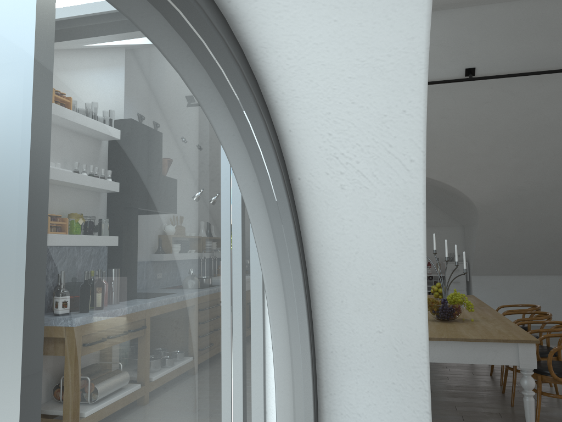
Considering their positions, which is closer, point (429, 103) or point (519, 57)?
point (519, 57)

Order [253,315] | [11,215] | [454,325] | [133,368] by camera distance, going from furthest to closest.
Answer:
[133,368] > [11,215] > [253,315] > [454,325]

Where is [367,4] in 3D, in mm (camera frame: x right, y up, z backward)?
(106, 234, -595)

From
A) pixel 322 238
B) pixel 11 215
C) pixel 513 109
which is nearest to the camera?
pixel 322 238

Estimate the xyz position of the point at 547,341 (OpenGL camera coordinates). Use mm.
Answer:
(2614, -1422, -4773)

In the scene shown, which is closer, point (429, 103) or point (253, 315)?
point (429, 103)

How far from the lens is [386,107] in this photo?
2.60 feet

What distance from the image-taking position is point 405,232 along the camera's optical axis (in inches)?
39.3

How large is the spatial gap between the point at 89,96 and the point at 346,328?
35.1m

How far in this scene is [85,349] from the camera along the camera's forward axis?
3141 cm

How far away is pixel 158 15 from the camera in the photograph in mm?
15109

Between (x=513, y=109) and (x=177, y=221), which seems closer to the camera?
(x=513, y=109)

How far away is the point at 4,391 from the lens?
14703mm

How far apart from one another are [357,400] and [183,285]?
31856 mm

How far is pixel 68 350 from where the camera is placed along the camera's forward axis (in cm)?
3130

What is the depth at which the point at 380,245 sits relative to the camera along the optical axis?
103cm

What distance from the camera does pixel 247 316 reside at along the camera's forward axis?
55.0 ft

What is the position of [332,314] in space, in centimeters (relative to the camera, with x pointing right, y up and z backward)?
(12, -27, -112)

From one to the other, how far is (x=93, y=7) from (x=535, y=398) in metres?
31.7

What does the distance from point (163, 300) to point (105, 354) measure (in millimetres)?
5144

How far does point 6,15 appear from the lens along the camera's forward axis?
588 inches

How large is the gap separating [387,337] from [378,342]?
25 mm

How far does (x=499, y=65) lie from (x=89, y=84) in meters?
31.6
